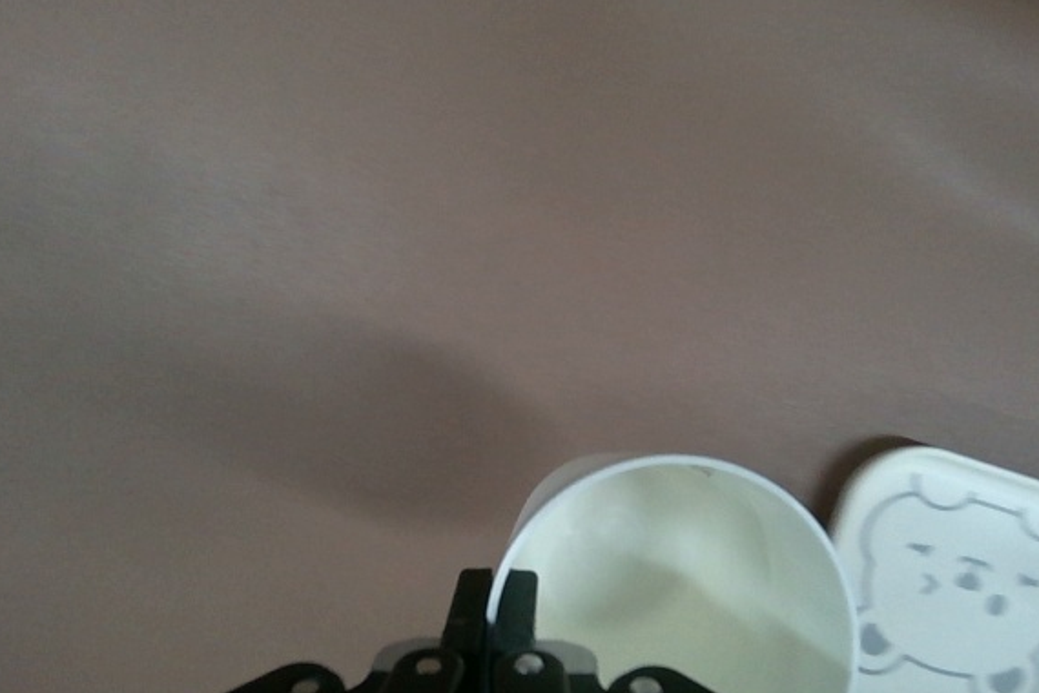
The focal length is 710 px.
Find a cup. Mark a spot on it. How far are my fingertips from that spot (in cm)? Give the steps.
Where the fingertips would meet: at (495, 636), depth ≈ 16.4 cm
Cup: at (682, 562), depth ≈ 20.8 cm
Forward = object depth - fingertip depth = 20.8 - 16.4 = 4.4 cm
Right of the fingertips ≈ 5.2 cm
Down from the fingertips ≈ -0.5 cm
Distance = sqrt(forward^2 + right^2 + down^2) = sqrt(4.4^2 + 5.2^2 + (-0.5)^2) = 6.8 cm
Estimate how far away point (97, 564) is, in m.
0.300
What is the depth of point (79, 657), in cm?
30.2
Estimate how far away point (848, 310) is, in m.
0.299
